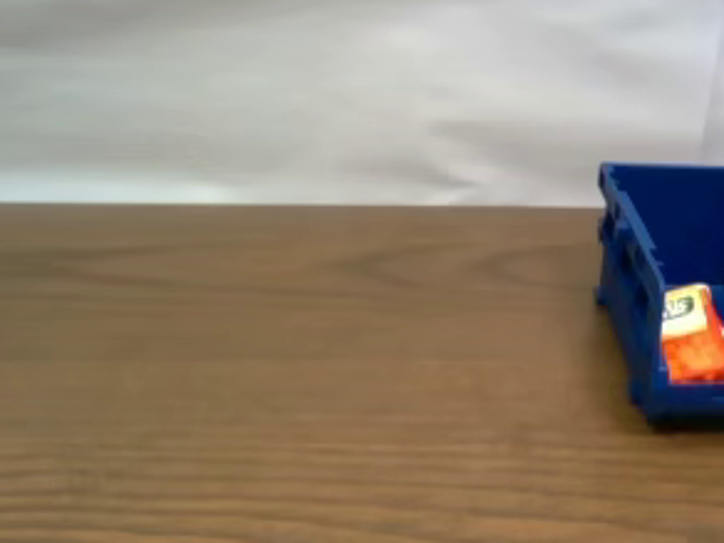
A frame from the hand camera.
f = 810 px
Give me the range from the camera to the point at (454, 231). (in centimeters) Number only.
56.7
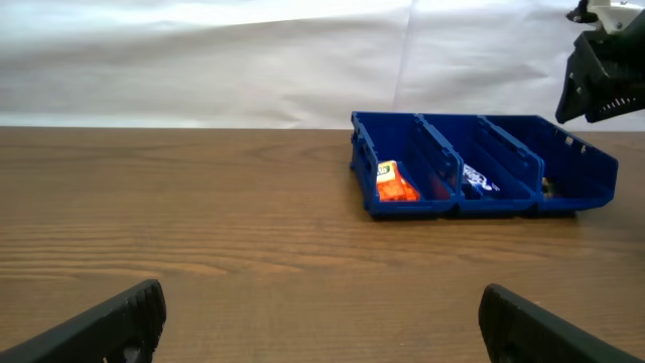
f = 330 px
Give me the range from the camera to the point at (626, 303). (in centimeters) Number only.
30.8
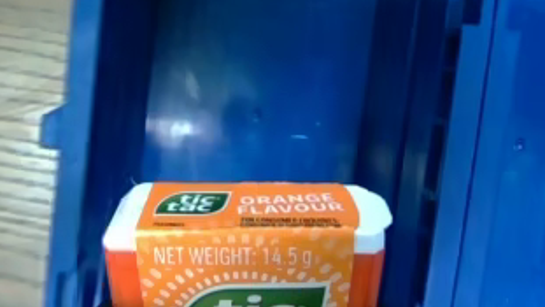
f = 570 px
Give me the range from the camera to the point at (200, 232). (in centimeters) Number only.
7.6
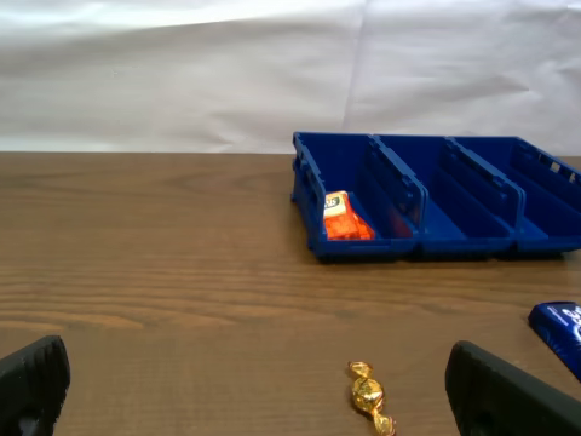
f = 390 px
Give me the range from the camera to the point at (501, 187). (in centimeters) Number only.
40.6
